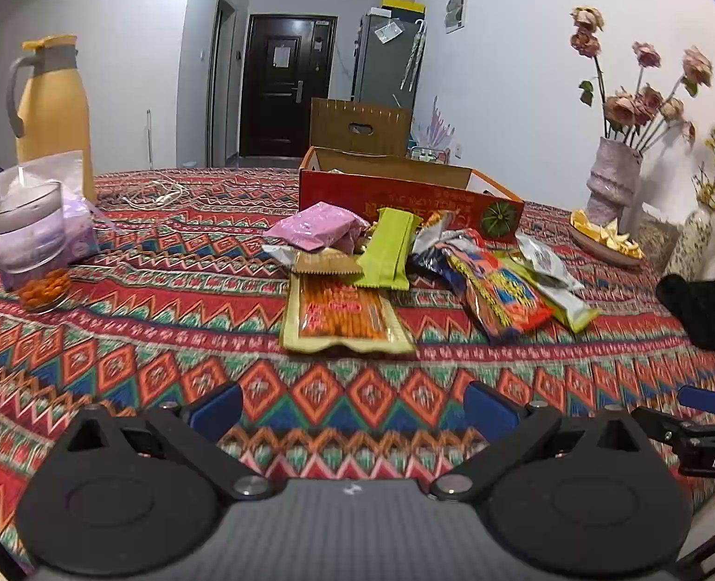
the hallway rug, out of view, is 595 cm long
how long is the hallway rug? 595 cm
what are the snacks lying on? a colorful patterned tablecloth
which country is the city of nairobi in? kenya
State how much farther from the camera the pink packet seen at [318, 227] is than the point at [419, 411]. 14.1 cm
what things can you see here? there are some snack packets, a red open box, a yellow jug, a clear jar, a vase of dried-looking flowers and a dark door.
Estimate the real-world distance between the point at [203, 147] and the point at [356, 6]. 281.2 cm
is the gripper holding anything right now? no, nothing
